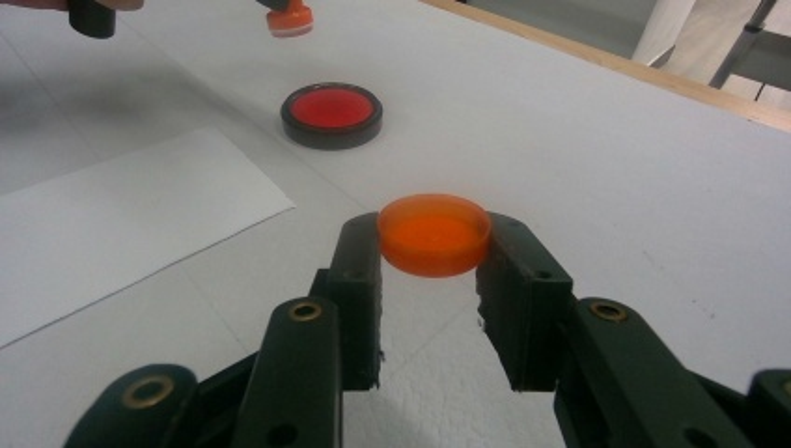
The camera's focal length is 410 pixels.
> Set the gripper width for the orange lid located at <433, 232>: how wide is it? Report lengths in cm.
My estimate is 2.2 cm.
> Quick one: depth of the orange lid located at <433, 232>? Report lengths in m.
0.087 m.
